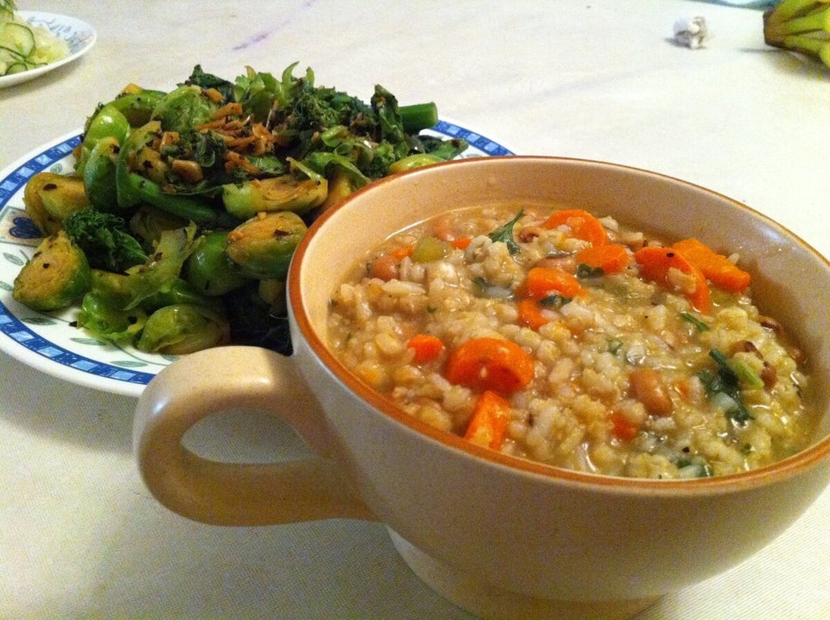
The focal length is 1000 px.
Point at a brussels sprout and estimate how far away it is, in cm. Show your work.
Pixel: (274, 195)
Opposite edges: (222, 201), (328, 190)
Span in pixels = √((328 - 222)² + (201 - 190)²) = 107 px
Physical span ≈ 3.6 cm
Distance from the camera = focal length · physical span / span in pixels = 1000 · 3.6 / 107 = 33.6 cm
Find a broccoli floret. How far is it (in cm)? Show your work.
Pixel: (104, 240)
Opposite edges: (68, 216), (140, 264)
Span in pixels = √((140 - 68)² + (264 - 216)²) = 87 px
Physical span ≈ 3.0 cm
Distance from the camera = focal length · physical span / span in pixels = 1000 · 3.0 / 87 = 34.5 cm
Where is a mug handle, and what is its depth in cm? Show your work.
Pixel: (230, 479)
Opposite edges: (145, 389), (373, 519)
Span in pixels = √((373 - 145)² + (519 - 389)²) = 262 px
Physical span ≈ 5.7 cm
Distance from the camera = focal length · physical span / span in pixels = 1000 · 5.7 / 262 = 21.8 cm
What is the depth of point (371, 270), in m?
0.27
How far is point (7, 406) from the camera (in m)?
0.30
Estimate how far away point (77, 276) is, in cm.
33.0
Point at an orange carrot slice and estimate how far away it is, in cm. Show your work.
Pixel: (489, 365)
Opposite edges: (447, 363), (533, 367)
Span in pixels = √((533 - 447)² + (367 - 363)²) = 86 px
Physical span ≈ 2.0 cm
Distance from the camera = focal length · physical span / span in pixels = 1000 · 2.0 / 86 = 23.3 cm
